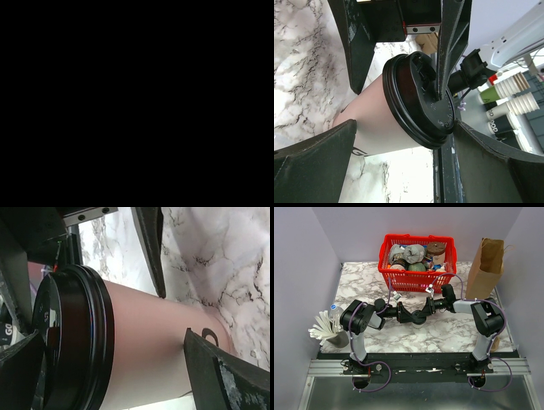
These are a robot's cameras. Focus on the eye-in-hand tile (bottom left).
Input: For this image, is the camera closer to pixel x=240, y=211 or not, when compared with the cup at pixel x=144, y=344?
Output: no
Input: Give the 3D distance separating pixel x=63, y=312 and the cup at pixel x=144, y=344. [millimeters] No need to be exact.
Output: about 44 mm
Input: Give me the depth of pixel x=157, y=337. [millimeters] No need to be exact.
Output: about 144 mm
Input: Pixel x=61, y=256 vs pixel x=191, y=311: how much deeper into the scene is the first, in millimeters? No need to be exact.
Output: about 315 mm
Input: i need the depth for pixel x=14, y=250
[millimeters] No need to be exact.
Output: about 184 mm
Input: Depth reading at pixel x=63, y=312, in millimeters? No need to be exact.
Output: about 122 mm
